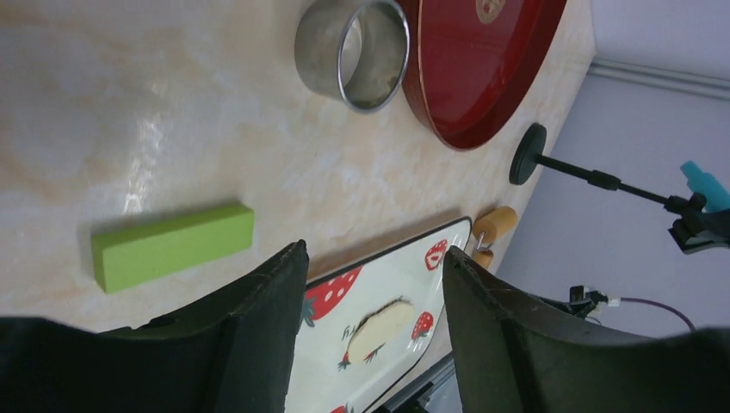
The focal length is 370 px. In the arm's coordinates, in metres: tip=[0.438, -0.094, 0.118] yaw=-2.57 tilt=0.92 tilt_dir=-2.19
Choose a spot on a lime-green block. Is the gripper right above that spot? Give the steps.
Lime-green block: pixel (140, 253)
Going straight down, the gripper lands at: (229, 179)
Gap right in the picture ≈ -0.056 m
Gap up in the picture ≈ -0.011 m
Picture right, in the arm's axes = (cos(yaw), sin(yaw)) = (cos(-2.57), sin(-2.57)) = (-0.841, -0.541)
Picture up, in the arm's axes = (-sin(yaw), cos(yaw)) = (0.541, -0.841)
Move = gap right · picture right + gap up · picture up = -0.056 · (-0.841, -0.541) + (-0.011) · (0.541, -0.841) = (0.041, 0.040) m
Target = tip + move = (0.438, -0.094) + (0.041, 0.040) = (0.479, -0.054) m
Length of the move = √(0.041² + 0.040²) = 0.057 m
Lined up (within 0.02 m)? 0.057 ≥ 0.02, so no
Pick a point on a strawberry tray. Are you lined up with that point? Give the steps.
Strawberry tray: pixel (338, 385)
Going straight down, the gripper lands at: (229, 179)
Gap right in the picture ≈ 0.078 m
Gap up in the picture ≈ -0.301 m
Picture right, in the arm's axes = (cos(yaw), sin(yaw)) = (cos(-2.57), sin(-2.57)) = (-0.841, -0.541)
Picture up, in the arm's axes = (-sin(yaw), cos(yaw)) = (0.541, -0.841)
Move = gap right · picture right + gap up · picture up = 0.078 · (-0.841, -0.541) + (-0.301) · (0.541, -0.841) = (-0.228, 0.211) m
Target = tip + move = (0.438, -0.094) + (-0.228, 0.211) = (0.210, 0.117) m
Length of the move = √((-0.228)² + 0.211²) = 0.311 m
Lined up (within 0.02 m)? 0.311 ≥ 0.02, so no
